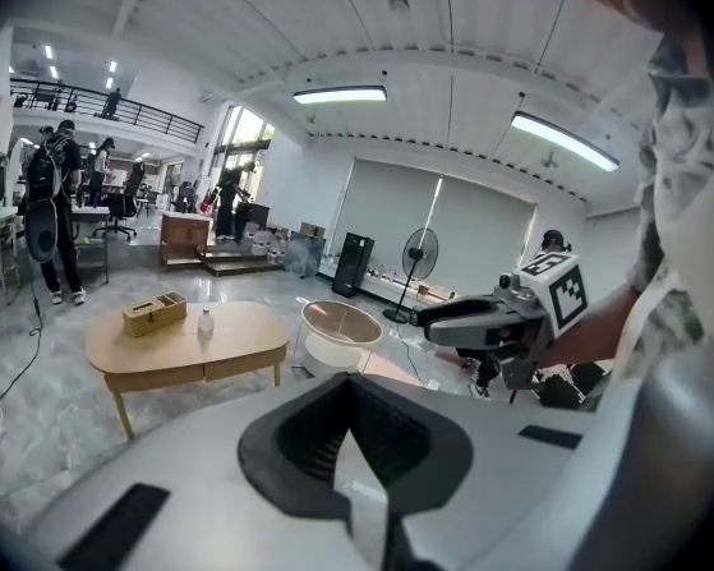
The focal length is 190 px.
**Question:** closer one? the spot at pixel (391, 328) / the spot at pixel (238, 340)
**Answer:** the spot at pixel (238, 340)

**Question:** From this vantage point, how far off is the spot at pixel (211, 127)? Use meters.
**Answer:** 5.03 m

**Question:** Distance of the spot at pixel (327, 230) from the lens? Use meters.
**Answer:** 3.88 m

